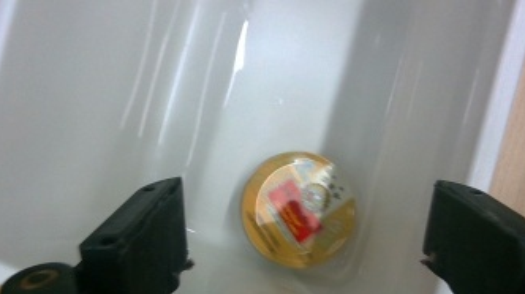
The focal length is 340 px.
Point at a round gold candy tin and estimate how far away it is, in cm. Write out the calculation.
Position in the image: (299, 206)
Edges: (271, 158), (322, 261)
Size in the image = sqrt((322 - 271)^2 + (261 - 158)^2) = 115 px
Physical size: about 7.8 cm
Depth = focal length * physical size / size in the image = 340 * 7.8 / 115 = 23.1 cm
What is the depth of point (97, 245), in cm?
6.5
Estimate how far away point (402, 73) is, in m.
0.235
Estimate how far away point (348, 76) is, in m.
0.238
